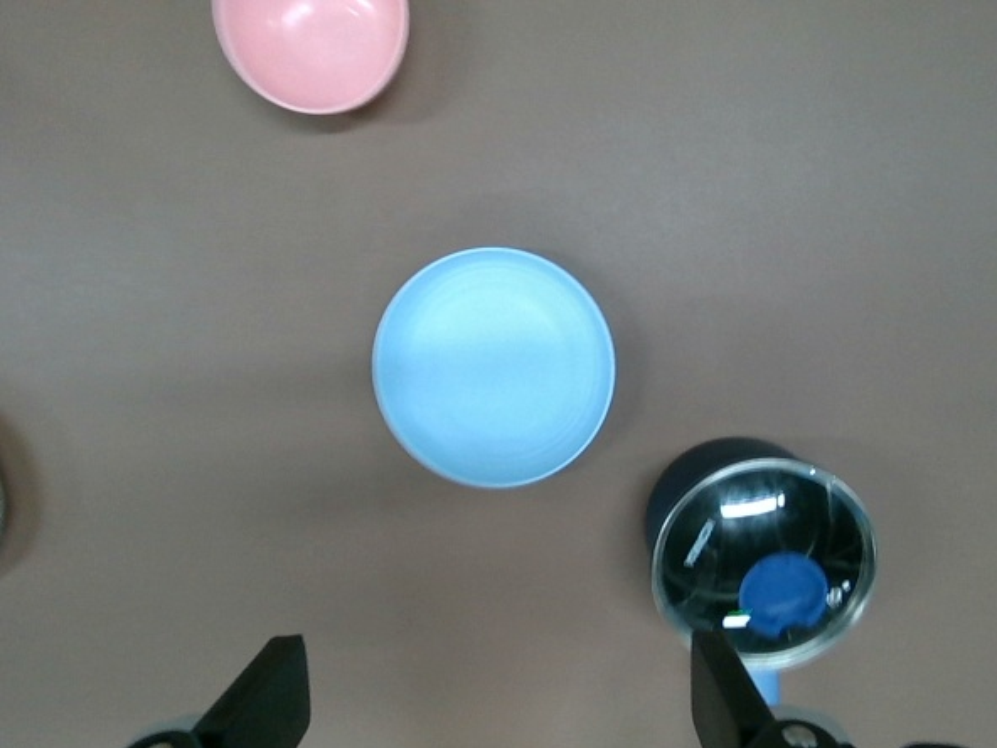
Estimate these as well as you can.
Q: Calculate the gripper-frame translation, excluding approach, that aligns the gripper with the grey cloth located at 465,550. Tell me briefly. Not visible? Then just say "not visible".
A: not visible
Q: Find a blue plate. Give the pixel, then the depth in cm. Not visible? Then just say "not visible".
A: 495,366, 55.7 cm
